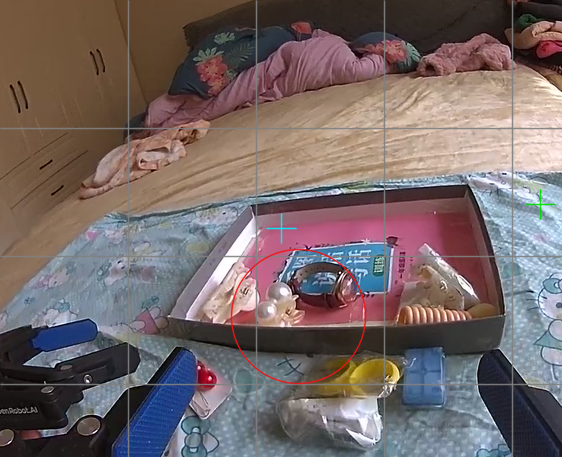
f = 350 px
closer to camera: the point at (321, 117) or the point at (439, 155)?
point at (439, 155)

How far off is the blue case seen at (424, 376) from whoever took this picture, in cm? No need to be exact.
21

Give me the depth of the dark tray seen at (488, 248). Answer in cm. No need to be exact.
28

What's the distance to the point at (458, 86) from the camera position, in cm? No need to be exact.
98

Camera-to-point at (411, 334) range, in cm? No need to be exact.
23

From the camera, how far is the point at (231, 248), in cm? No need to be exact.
44

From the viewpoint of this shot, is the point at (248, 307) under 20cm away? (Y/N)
N

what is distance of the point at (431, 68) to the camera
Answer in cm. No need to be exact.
121

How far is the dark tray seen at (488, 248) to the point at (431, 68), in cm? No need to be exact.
122

